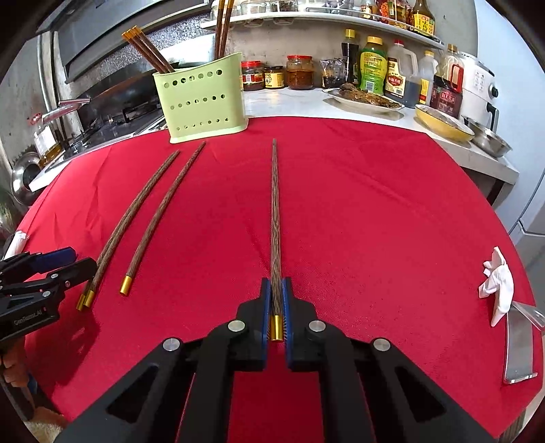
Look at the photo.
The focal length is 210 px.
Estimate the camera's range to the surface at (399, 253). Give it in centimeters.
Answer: About 14.5 centimeters from the camera.
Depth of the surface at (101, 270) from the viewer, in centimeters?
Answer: The camera is 14.1 centimeters from the surface at (101, 270).
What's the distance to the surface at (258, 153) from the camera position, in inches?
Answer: Looks like 10.2 inches.
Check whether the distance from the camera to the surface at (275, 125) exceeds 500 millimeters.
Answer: no
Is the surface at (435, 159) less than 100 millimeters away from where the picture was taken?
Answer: no
